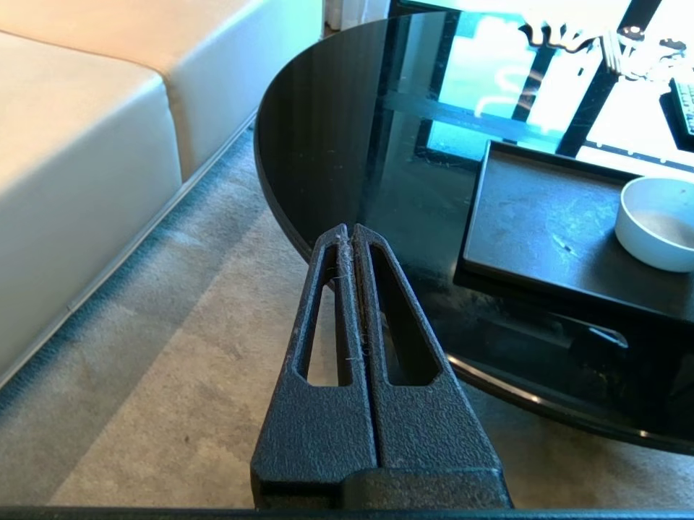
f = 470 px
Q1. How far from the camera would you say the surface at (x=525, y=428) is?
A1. From where the picture was taken, the surface at (x=525, y=428) is about 86.2 cm away.

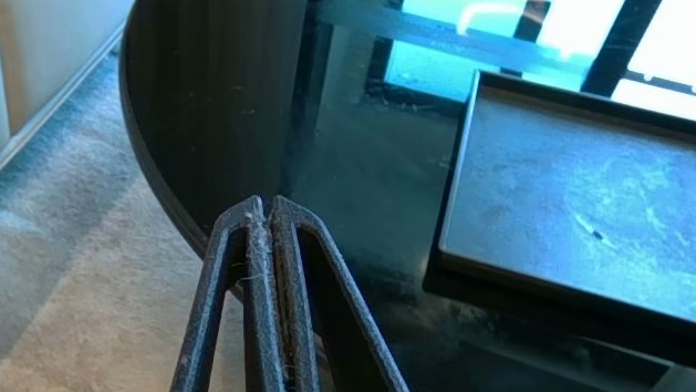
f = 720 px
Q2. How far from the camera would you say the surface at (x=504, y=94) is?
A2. From where the picture was taken, the surface at (x=504, y=94) is about 69.1 cm away.

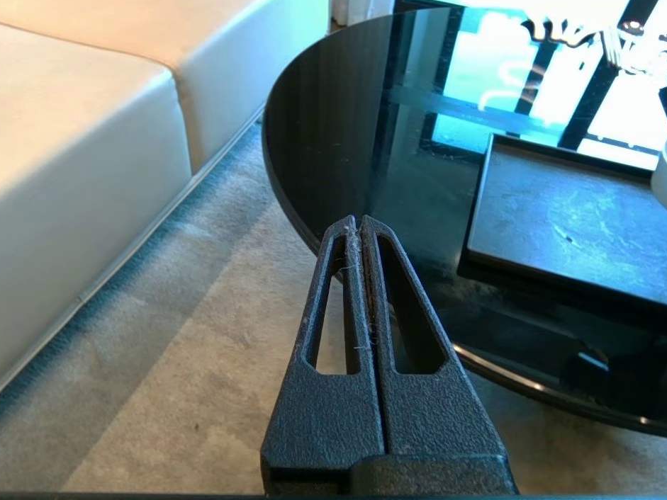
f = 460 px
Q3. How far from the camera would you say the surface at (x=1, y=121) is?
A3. From where the picture was taken, the surface at (x=1, y=121) is about 66.1 cm away.

